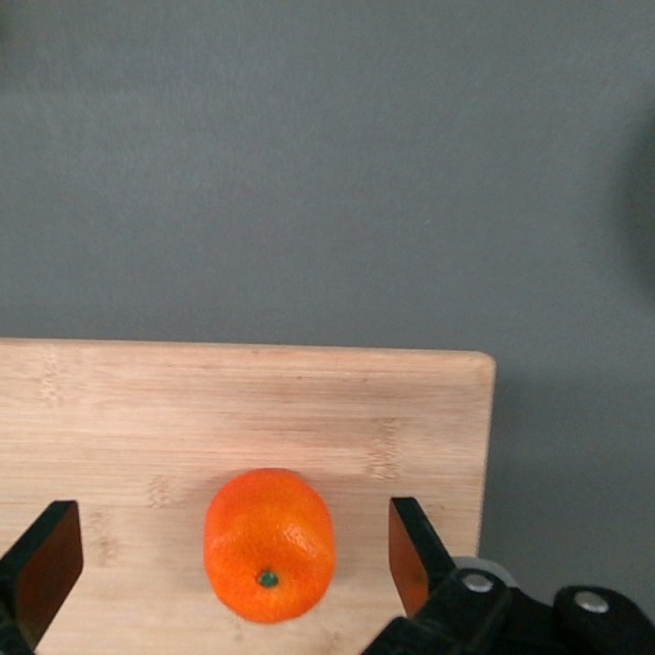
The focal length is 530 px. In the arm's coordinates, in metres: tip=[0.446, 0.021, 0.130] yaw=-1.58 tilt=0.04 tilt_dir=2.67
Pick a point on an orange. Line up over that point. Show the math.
Orange: pixel (270, 546)
Going straight down, the gripper lands at: (256, 418)
Offset right in the picture ≈ 0.008 m
Offset up in the picture ≈ -0.047 m
Picture right, in the arm's axes = (cos(yaw), sin(yaw)) = (cos(-1.58), sin(-1.58)) = (-0.009, -1.000)
Picture up, in the arm's axes = (-sin(yaw), cos(yaw)) = (1.000, -0.009)
Move = offset right × picture right + offset up × picture up = 0.008 × (-0.009, -1.000) + (-0.047) × (1.000, -0.009) = (-0.047, -0.008) m
Goal = tip + move = (0.446, 0.021) + (-0.047, -0.008) = (0.399, 0.013) m
Length of the move = √((-0.047)² + (-0.008)²) = 0.048 m
Lined up before moving (within 0.02 m)? 0.048 ≥ 0.02, so no
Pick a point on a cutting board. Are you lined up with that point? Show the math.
Cutting board: pixel (7, 426)
Going straight down, the gripper lands at: (256, 418)
Offset right in the picture ≈ -0.138 m
Offset up in the picture ≈ -0.003 m
Picture right, in the arm's axes = (cos(yaw), sin(yaw)) = (cos(-1.58), sin(-1.58)) = (-0.009, -1.000)
Picture up, in the arm's axes = (-sin(yaw), cos(yaw)) = (1.000, -0.009)
Move = offset right × picture right + offset up × picture up = -0.138 × (-0.009, -1.000) + (-0.003) × (1.000, -0.009) = (-0.002, 0.138) m
Goal = tip + move = (0.446, 0.021) + (-0.002, 0.138) = (0.444, 0.159) m
Length of the move = √((-0.002)² + 0.138²) = 0.138 m
Lined up (within 0.02 m)? 0.138 ≥ 0.02, so no
